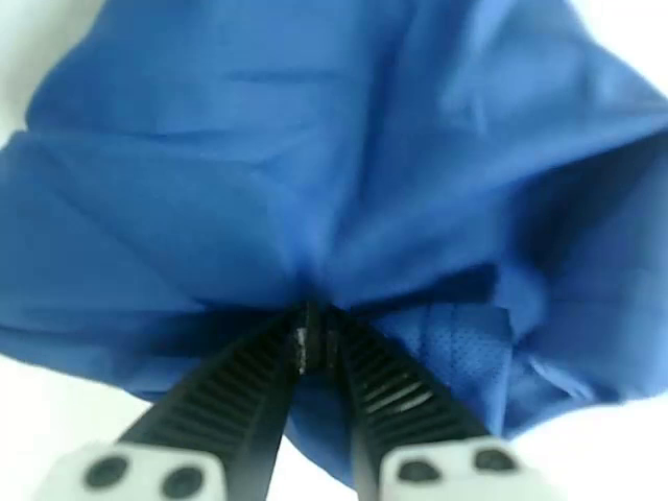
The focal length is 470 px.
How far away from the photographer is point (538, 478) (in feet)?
0.229

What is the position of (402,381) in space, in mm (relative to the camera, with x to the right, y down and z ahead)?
(12, 27, 97)

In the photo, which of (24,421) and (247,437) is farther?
(24,421)

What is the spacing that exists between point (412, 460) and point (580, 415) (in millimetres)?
133

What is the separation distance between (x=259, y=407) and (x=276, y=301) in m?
0.051

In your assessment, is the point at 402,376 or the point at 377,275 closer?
the point at 402,376

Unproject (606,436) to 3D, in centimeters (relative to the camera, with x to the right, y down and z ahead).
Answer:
(10.1, 7.1, 18.1)

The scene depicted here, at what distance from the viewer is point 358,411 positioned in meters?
0.089

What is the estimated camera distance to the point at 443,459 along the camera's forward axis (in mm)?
73

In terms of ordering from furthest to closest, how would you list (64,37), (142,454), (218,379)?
(64,37), (218,379), (142,454)

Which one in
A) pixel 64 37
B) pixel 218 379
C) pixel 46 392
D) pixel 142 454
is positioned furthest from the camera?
pixel 46 392

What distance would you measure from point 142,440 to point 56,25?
106 mm

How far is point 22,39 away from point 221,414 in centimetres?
11.0

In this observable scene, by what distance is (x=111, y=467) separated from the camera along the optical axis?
72mm

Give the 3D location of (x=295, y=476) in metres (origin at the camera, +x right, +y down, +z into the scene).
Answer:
(-0.020, 0.095, 0.198)

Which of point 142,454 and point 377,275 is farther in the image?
point 377,275

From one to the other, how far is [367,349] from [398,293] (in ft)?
0.120

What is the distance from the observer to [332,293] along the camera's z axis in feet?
0.465

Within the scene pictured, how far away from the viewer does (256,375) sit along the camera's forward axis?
100 millimetres

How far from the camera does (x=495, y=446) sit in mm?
76

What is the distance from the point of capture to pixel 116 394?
7.11 inches

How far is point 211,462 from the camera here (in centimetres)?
7.2

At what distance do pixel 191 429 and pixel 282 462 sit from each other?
125 millimetres
